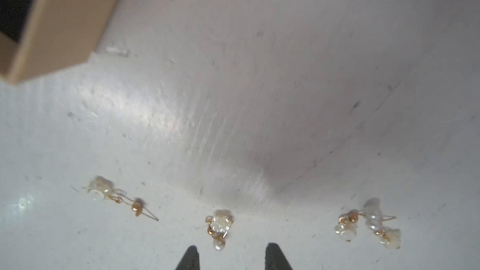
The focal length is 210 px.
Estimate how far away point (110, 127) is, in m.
0.094
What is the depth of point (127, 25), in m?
0.074
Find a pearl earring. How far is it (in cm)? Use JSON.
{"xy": [100, 185], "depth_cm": 11.0}
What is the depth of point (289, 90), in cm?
8.7
